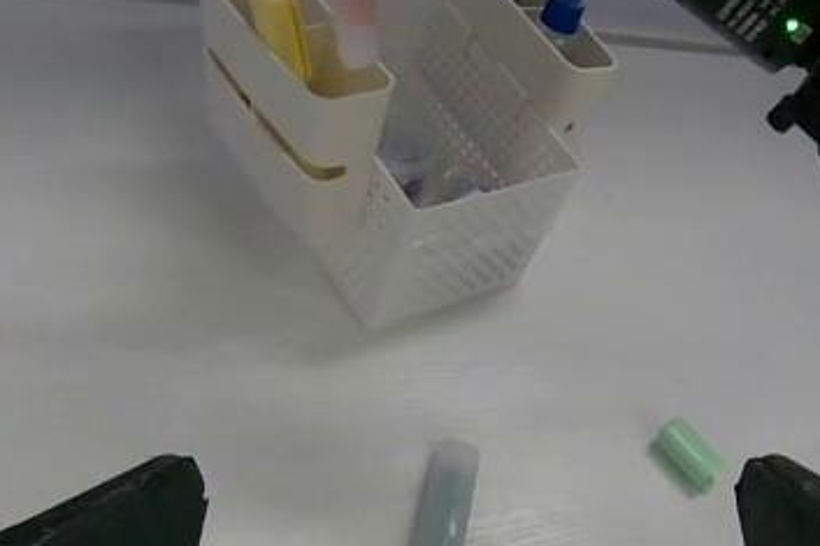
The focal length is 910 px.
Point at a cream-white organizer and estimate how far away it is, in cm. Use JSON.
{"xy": [468, 75], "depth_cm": 55.3}
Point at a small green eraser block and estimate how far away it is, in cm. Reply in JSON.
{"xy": [679, 442], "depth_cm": 53.6}
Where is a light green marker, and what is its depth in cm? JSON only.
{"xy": [437, 535], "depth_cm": 45.4}
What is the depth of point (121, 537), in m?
0.121
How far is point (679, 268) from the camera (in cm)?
65.2
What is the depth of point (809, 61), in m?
0.321
